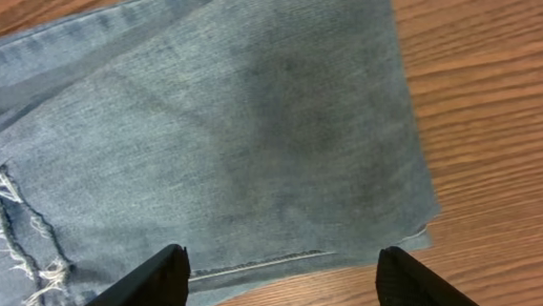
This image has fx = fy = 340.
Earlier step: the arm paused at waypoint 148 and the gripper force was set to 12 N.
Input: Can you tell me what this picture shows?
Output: A blue-grey denim garment with a frayed, ripped patch lies on a brown wood-grain surface, with two dark gripper tips at the bottom edge.
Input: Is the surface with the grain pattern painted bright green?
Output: No, it's brown.
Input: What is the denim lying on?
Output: The denim is lying on a brown wood-grain surface.
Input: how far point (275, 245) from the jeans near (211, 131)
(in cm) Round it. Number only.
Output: 10
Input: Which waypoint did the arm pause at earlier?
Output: The arm paused at waypoint 148.
